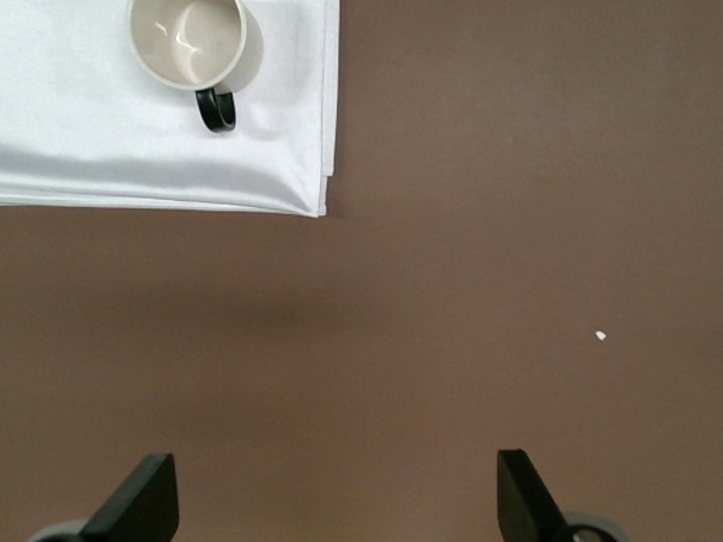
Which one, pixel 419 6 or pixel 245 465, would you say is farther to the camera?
pixel 245 465

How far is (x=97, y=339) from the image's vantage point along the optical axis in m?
0.562

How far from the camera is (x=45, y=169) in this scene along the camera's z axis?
20.56 inches

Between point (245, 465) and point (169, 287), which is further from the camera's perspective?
point (245, 465)

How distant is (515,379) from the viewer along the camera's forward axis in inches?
21.79

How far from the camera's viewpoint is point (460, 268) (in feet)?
1.750

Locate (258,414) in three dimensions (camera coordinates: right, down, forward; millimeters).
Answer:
(-107, 149, 571)

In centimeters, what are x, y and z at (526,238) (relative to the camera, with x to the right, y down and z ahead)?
(16.0, -3.2, 52.5)

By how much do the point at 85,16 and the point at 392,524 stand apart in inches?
23.30

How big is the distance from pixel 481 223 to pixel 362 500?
32.0 cm

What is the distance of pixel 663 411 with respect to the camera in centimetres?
55.4

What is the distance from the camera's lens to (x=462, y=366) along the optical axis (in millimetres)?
553

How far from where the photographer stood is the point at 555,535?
10.9 cm

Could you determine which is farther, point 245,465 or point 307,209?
point 245,465

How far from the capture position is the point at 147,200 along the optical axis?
52.4cm

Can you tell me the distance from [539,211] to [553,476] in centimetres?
28.1

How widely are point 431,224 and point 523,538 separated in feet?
1.372

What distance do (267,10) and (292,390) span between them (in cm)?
36.8

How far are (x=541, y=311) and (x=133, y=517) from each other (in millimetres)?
475

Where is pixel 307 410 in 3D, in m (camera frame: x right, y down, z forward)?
(-0.055, 0.144, 0.569)

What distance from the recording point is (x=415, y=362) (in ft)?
1.817
